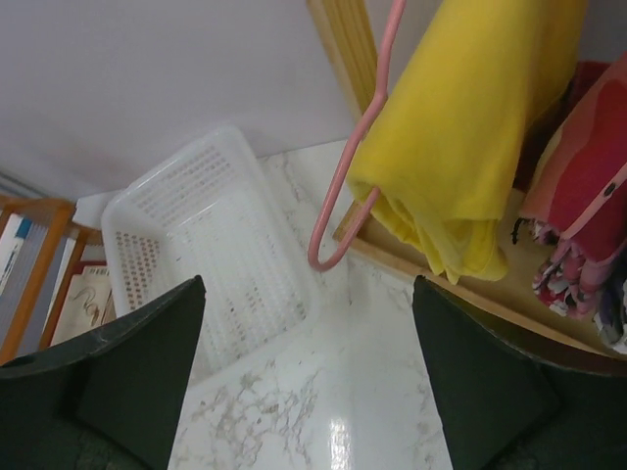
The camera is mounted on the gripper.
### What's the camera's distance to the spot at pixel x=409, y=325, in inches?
19.0 in

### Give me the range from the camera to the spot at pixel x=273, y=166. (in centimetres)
65.7 cm

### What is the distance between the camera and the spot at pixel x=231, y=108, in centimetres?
56.2 cm

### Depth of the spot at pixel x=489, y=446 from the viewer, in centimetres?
8.7 cm

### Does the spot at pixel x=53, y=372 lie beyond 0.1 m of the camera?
No

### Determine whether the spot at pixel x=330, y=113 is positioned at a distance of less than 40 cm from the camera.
No

